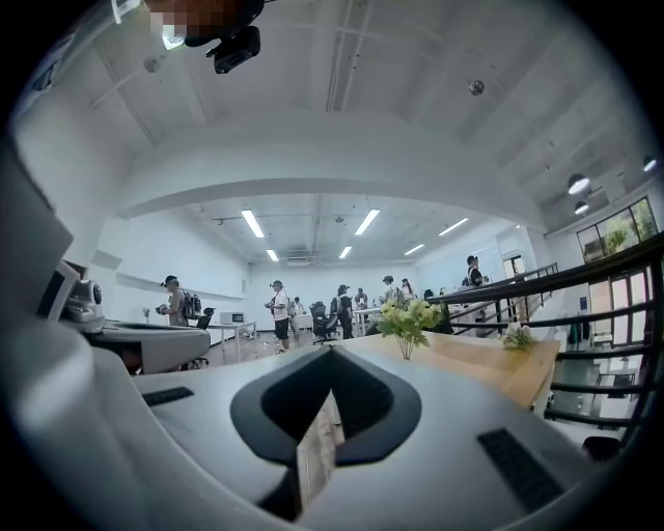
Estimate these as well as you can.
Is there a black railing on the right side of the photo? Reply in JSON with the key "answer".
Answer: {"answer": "yes"}
what is distance between point [387, 228] and the flowers located at [407, 318]
Tell me briefly.
Answer: Straight-line distance, point [387, 228] to the flowers located at [407, 318]: 4.99m.
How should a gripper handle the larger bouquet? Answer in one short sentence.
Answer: Grip it gently low down, below the petals, and keep it upright.
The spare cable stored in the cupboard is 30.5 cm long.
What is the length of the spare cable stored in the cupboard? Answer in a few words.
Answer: 30.5 cm
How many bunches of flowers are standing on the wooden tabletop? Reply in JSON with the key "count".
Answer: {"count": 2}
Estimate depth: the flowers located at [407, 318]. Answer in a sentence.
Answer: From the viewpoint of this photo, the flowers located at [407, 318] are 0.46m away.
